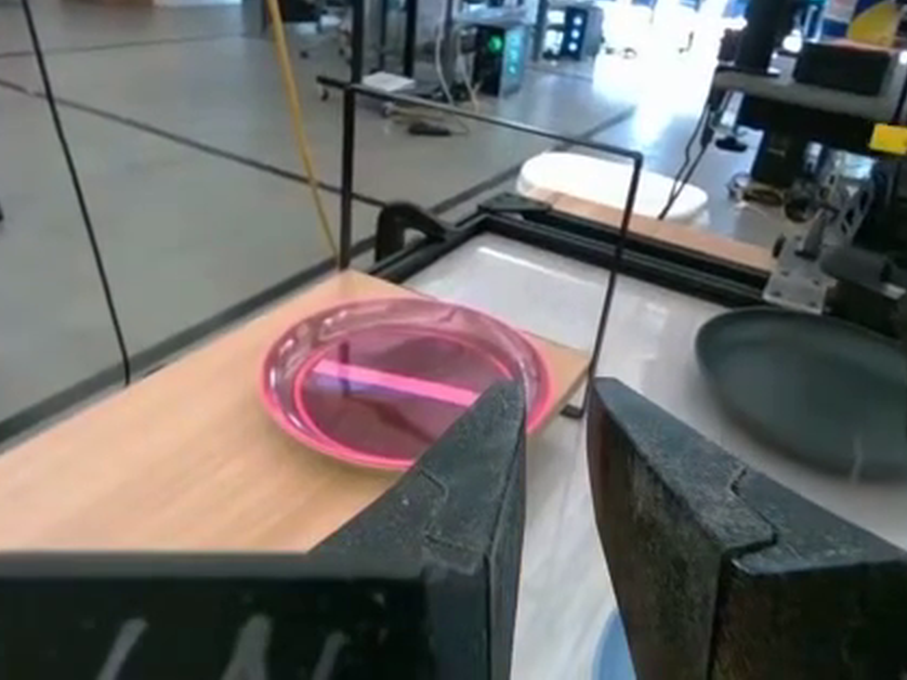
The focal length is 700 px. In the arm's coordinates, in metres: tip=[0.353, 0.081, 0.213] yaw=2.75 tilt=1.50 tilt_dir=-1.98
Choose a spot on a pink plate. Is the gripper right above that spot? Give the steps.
Pink plate: at (386, 364)
Where the gripper would land: below the image
Gap right in the image ≈ -0.055 m
Gap up in the image ≈ 0.265 m
Image right, in the arm's axes = (cos(yaw), sin(yaw)) = (cos(2.75), sin(2.75)) = (-0.924, 0.382)
Image up, in the arm's axes = (-sin(yaw), cos(yaw)) = (-0.382, -0.924)
Move = gap right · image right + gap up · image up = -0.055 · (-0.924, 0.382) + 0.265 · (-0.382, -0.924) = (-0.050, -0.266) m
New position = tip + move = (0.353, 0.081) + (-0.050, -0.266) = (0.303, -0.185) m
Length of the move = √((-0.050)² + (-0.266)²) = 0.271 m
Lined up (within 0.02 m)? 0.271 ≥ 0.02, so no
